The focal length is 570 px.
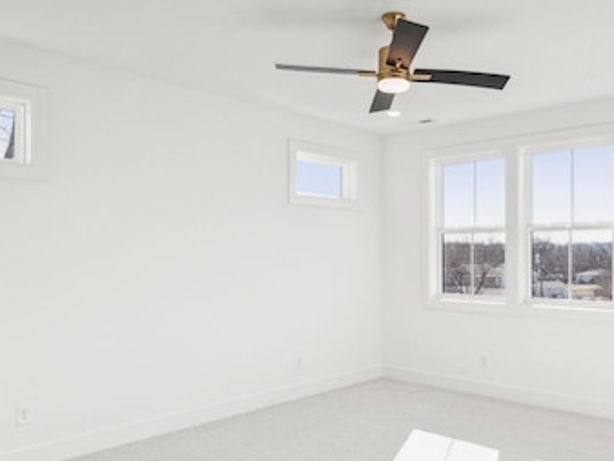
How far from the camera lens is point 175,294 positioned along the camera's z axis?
474 cm

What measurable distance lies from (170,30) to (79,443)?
286 cm

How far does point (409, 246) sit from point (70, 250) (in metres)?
3.41

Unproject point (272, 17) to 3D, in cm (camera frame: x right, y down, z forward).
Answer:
(-18, -121, 336)

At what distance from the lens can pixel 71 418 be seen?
4.14m

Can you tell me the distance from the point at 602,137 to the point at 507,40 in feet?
5.92

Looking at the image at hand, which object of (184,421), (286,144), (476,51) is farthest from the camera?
(286,144)

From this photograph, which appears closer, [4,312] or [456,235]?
[4,312]

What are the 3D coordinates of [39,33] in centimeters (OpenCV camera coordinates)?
(-163, -121, 381)

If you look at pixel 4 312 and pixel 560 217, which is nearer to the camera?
pixel 4 312

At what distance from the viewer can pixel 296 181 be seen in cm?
562

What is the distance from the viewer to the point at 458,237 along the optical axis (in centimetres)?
593

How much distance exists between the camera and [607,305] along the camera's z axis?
4.69m

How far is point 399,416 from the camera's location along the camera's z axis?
477cm

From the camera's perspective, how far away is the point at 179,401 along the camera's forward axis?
4701 millimetres

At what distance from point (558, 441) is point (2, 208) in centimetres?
416

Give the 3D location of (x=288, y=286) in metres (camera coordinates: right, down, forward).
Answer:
(-0.15, 0.55, 5.51)

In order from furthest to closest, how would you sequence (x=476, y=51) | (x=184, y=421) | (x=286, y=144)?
(x=286, y=144), (x=184, y=421), (x=476, y=51)

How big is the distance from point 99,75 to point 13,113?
2.10ft

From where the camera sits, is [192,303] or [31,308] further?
[192,303]

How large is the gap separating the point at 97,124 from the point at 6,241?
104 cm

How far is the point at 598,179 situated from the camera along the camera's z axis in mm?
4815

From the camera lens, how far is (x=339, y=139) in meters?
6.00
